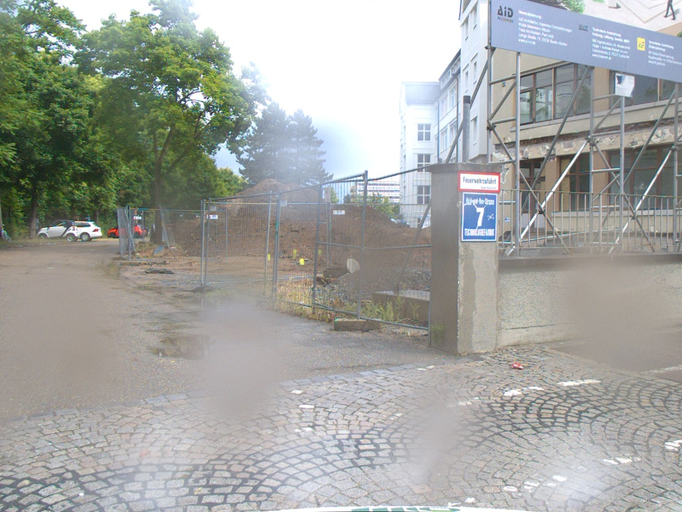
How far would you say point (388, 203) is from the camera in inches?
696

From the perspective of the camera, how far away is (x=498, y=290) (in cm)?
749

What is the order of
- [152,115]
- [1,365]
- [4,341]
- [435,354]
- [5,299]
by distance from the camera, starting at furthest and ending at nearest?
[152,115] → [5,299] → [4,341] → [435,354] → [1,365]

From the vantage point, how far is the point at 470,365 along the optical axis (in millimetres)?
7025

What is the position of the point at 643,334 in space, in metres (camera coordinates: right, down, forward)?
(3.85, 0.95, 8.62)

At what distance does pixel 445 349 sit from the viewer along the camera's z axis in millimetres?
7442

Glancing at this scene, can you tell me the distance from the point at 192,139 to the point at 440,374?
86.4 feet

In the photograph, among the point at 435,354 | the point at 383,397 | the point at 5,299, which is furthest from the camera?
the point at 5,299

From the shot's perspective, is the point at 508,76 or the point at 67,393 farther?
the point at 508,76

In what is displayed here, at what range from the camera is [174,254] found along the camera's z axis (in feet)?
95.7

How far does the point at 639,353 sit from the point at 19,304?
32.8 ft

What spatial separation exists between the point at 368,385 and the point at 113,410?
208 cm

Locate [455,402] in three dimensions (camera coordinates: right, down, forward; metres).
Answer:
(0.92, 1.13, 5.54)

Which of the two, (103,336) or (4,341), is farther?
(103,336)

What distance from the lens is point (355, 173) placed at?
372 inches

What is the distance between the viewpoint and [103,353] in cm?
738

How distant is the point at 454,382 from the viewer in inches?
238

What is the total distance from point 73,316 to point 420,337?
17.7 ft

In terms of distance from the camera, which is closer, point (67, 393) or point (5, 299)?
point (67, 393)

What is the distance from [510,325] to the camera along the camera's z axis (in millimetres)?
7706

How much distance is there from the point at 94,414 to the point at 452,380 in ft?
9.81

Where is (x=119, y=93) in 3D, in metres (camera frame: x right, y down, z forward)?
(-10.50, -7.37, 33.12)

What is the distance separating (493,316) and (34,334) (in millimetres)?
5510
